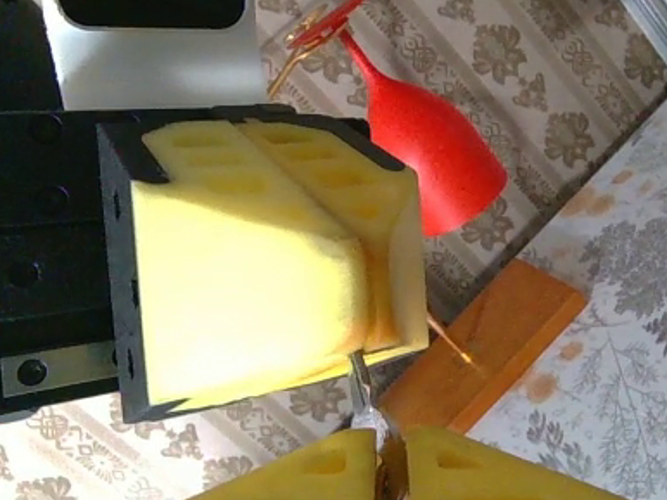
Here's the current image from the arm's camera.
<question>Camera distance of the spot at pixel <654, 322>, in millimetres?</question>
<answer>approximately 502 millimeters</answer>
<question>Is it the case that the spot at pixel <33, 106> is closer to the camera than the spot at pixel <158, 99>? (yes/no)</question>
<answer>no</answer>
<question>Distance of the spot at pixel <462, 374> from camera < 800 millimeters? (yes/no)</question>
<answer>yes</answer>
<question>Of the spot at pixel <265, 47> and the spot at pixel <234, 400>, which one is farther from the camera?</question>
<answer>the spot at pixel <265, 47></answer>
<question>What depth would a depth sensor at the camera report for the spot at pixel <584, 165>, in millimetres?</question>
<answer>approximately 803 millimeters</answer>
